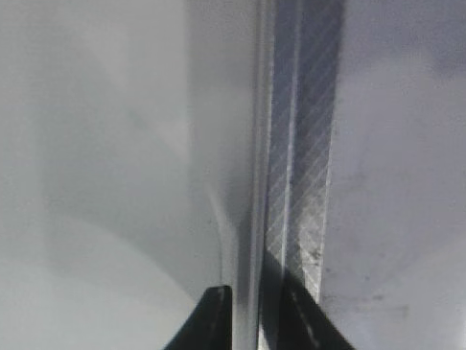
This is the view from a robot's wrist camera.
The photo places the frame rail at (291, 174) at a depth of 0.112 m.
On the wrist cam picture, the frame rail at (291, 174) is away from where the fingers aim, vertically, by 0.041 m up.
Seen from the wrist camera, the frame rail at (291, 174) is offset from the fingertips by 0.008 m right.
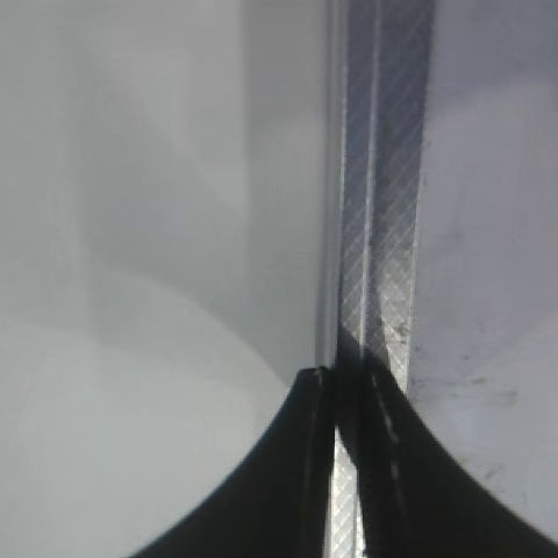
The photo places the frame strip at (381, 174) at a depth of 0.108 m.
On the wrist cam picture, the frame strip at (381, 174) is away from where the fingers aim, vertically, by 0.052 m up.
Seen from the wrist camera, the frame strip at (381, 174) is offset from the fingertips by 0.006 m right.
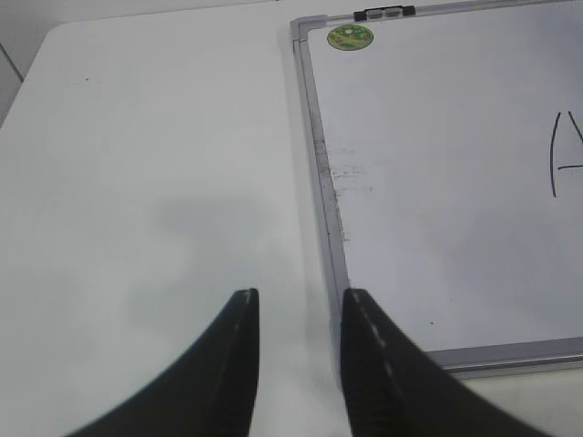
The photo places the board at (446, 200) at a depth of 0.383 m.
Seen from the wrist camera, the board at (446, 200) is offset from the fingertips by 0.128 m right.
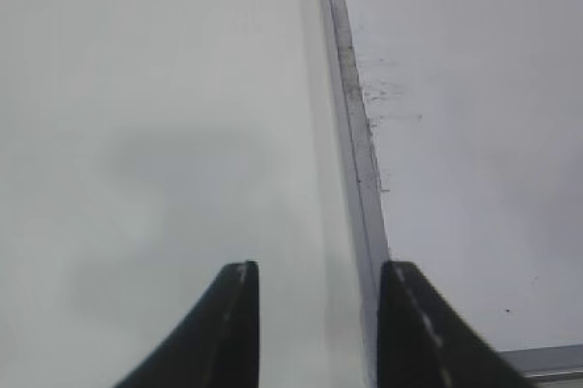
The photo places the board at (530, 120) at a depth of 0.390 m.
Seen from the wrist camera, the board at (530, 120) is offset from the fingertips by 0.130 m right.
